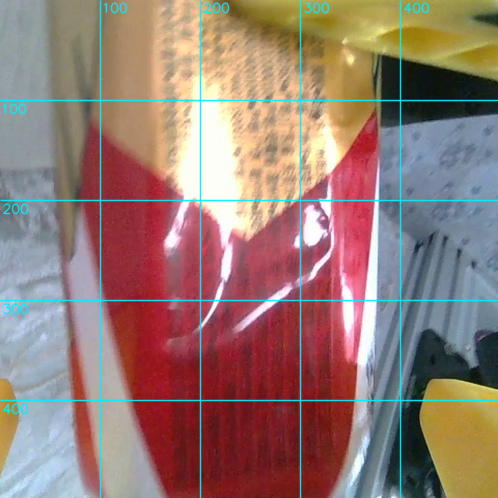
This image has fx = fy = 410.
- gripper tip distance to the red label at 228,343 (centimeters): 3.1
